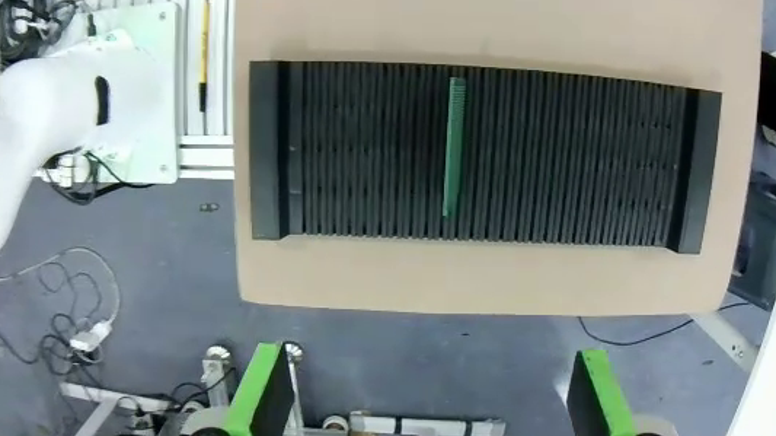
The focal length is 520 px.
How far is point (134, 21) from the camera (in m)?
0.606
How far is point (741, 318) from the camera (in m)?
1.566
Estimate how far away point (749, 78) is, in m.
0.515
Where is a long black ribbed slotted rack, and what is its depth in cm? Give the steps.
Location: (583, 161)
Edges: (480, 240), (485, 68)
Size in the image = √((485 - 480)² + (240 - 68)²) = 172 px
Real size ≈ 17.6 cm
Distance = focal length · real size / size in the image = 520 · 17.6 / 172 = 53.2 cm
